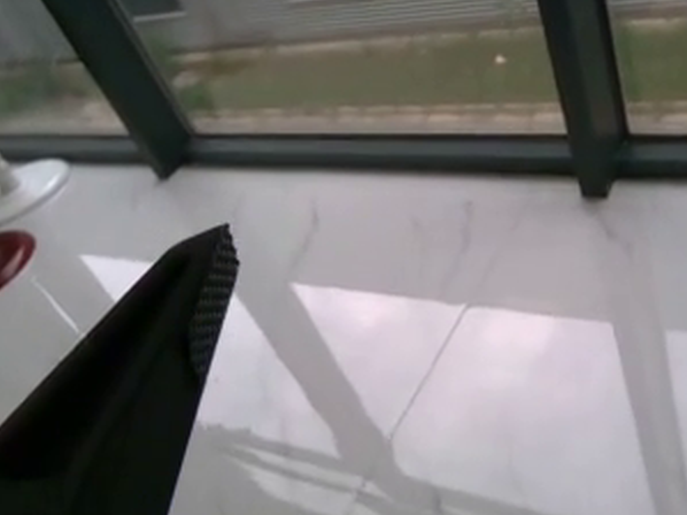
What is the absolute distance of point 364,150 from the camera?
65.15 inches

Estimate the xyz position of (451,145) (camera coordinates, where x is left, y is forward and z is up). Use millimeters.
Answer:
(-224, 1547, 230)

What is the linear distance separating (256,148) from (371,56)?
0.390m

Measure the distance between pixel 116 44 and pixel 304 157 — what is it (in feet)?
1.859

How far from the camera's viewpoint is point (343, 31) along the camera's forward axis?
1609 mm

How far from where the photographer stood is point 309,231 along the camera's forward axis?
1.507 m

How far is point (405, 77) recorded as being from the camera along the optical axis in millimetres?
1608

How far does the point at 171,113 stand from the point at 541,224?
1.157 meters

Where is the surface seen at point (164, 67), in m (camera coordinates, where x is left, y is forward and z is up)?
(0.447, 2.013, 0.482)

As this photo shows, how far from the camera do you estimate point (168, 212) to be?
1.850 m

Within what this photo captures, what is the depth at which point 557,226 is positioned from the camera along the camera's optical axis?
1226 mm

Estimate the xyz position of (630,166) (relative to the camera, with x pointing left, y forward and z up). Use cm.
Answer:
(-51.5, 130.1, 16.4)

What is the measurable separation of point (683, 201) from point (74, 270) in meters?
1.368

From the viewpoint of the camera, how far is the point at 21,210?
2237mm

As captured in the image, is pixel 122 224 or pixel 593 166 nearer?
pixel 593 166

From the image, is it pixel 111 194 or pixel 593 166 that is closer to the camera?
pixel 593 166

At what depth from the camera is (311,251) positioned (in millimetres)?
1461

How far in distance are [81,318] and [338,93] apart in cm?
74.6

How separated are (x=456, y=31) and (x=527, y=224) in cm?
44.2

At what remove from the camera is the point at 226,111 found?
6.593 feet

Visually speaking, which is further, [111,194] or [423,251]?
[111,194]
